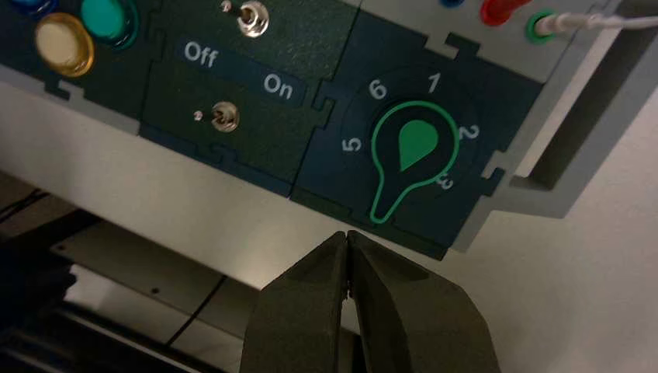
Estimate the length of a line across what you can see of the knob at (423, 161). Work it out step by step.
True size ≈ 3.9 cm
Opposite edges: (373, 161), (454, 162)
Apparent size = sqrt((454 - 373)^2 + (162 - 161)^2) = 81 px
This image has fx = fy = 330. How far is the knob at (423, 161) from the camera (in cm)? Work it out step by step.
Depth = focal length * true size / apparent size = 330 * 3.9 / 81 = 15.9 cm
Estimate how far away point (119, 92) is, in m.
0.194
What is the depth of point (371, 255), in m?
0.108
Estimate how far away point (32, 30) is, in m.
0.189
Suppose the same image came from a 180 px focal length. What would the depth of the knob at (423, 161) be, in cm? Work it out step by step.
Depth = focal length * true size / apparent size = 180 * 3.9 / 81 = 8.7 cm
